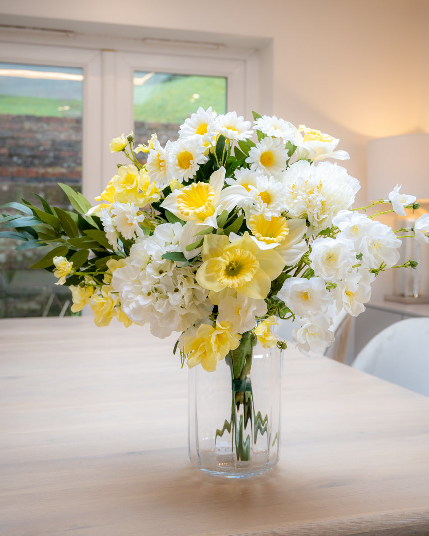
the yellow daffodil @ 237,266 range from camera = 115.0 cm
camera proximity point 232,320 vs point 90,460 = point 232,320
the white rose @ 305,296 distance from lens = 116.0 cm
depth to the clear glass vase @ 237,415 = 131.4 cm
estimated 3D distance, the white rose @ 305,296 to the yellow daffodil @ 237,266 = 10.3 cm
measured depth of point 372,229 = 116.1 cm
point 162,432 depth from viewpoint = 152.0 cm
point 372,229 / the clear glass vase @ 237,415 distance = 37.2 cm
